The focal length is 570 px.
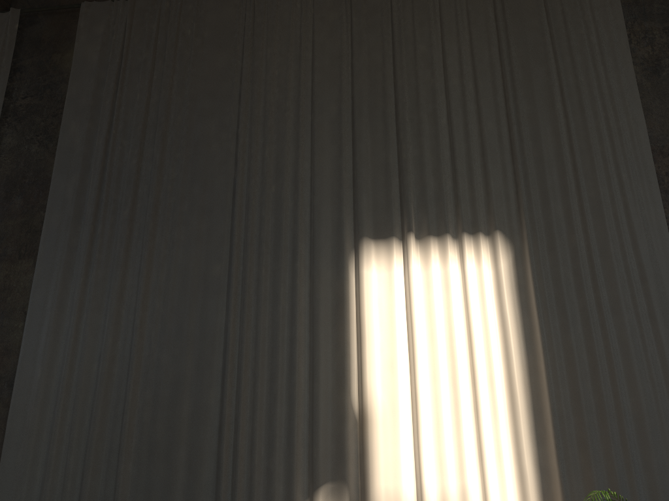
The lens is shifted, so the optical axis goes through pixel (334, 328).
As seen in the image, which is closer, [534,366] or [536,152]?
[534,366]

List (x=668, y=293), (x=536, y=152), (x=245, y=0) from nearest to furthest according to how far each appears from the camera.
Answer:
(x=668, y=293)
(x=536, y=152)
(x=245, y=0)

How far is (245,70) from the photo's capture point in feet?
25.9

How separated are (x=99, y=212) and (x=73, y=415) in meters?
2.70

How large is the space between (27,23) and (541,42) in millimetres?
7668

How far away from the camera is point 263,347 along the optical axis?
6.67 meters

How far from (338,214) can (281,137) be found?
140 centimetres

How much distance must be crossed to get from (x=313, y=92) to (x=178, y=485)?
208 inches

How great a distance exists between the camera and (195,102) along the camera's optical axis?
311 inches

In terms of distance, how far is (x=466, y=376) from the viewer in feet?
20.9

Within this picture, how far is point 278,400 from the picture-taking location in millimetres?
6426

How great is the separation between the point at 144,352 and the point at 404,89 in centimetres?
471

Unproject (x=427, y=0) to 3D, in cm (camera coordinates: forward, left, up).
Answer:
(800, -130, 457)

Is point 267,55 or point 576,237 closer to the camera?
point 576,237

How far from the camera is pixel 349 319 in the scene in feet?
21.9

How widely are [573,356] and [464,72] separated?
399cm

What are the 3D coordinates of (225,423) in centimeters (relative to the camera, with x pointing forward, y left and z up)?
(638, 121, -106)

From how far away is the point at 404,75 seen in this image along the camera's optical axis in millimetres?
7595

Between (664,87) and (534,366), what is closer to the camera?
(534,366)

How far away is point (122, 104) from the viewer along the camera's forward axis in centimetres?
802

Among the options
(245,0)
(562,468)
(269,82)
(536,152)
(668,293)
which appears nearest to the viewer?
(562,468)

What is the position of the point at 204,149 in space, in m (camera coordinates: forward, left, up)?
(7.61, 1.72, 2.37)

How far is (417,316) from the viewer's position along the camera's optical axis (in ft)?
21.4
